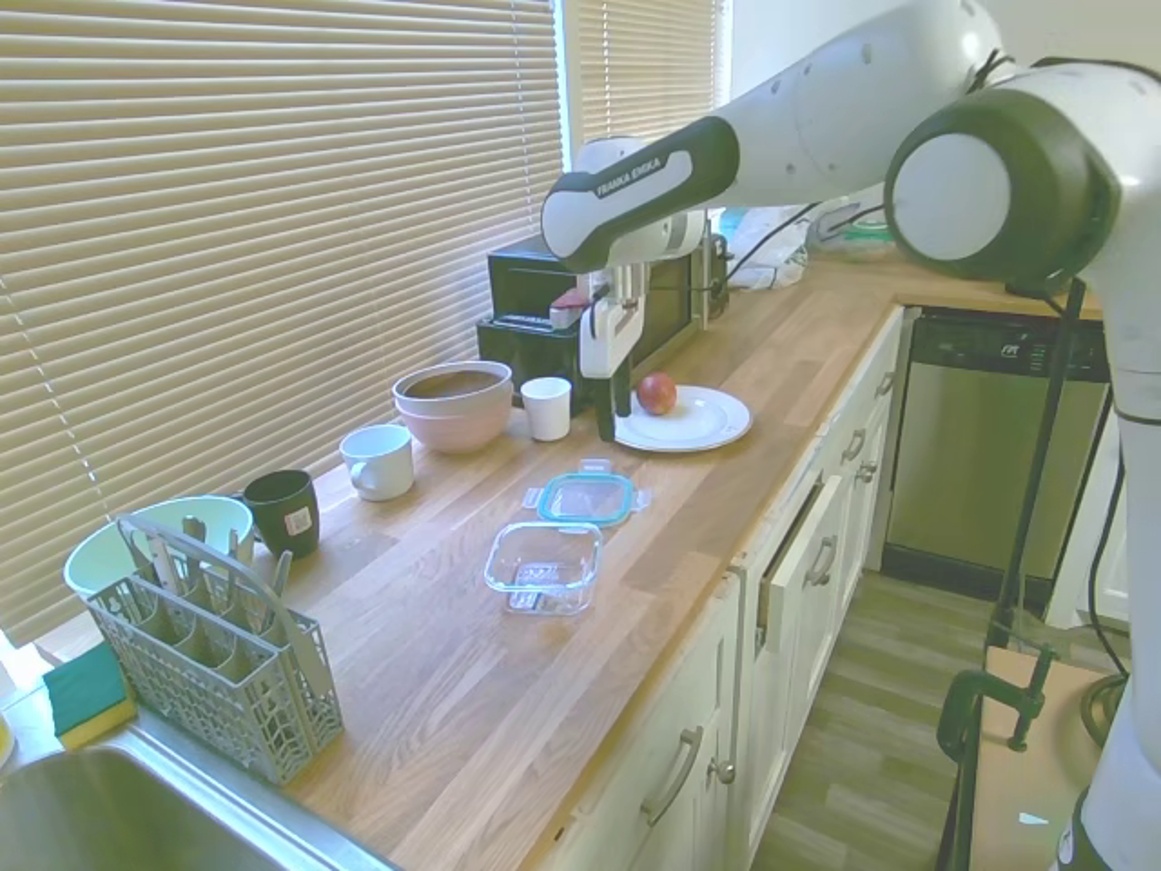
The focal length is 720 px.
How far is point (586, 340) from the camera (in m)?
0.804
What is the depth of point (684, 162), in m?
0.576
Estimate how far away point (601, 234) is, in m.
0.668
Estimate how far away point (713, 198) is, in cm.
58.1
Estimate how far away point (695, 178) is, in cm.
57.1
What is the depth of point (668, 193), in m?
0.595
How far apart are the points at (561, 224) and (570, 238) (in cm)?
1.7
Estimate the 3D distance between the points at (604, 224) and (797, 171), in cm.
18.4
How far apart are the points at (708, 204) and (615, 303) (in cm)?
25.5
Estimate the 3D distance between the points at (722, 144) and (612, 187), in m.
0.121
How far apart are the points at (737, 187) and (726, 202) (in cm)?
2.0
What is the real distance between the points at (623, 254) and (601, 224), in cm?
6.0
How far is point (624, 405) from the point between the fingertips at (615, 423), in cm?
4.2
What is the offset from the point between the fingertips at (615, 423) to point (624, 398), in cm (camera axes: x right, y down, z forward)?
1.4, -3.5, 2.6
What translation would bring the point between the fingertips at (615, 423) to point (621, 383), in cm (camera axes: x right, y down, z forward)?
0.8, -5.4, 1.9
